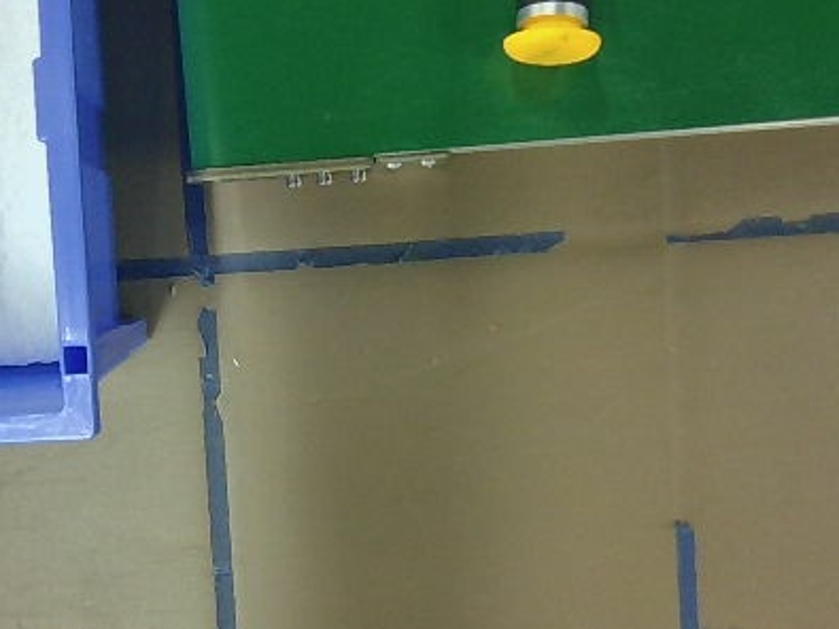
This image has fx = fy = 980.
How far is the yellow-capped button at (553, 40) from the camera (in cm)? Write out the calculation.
True size ≈ 3.9 cm
Opposite edges: (504, 40), (600, 40)
Size in the image = 600 - 504 = 96 px
Depth = focal length × true size / size in the image = 980 × 3.9 / 96 = 39.8 cm
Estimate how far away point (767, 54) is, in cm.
42.9
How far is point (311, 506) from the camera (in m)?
0.502
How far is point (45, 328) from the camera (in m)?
0.461
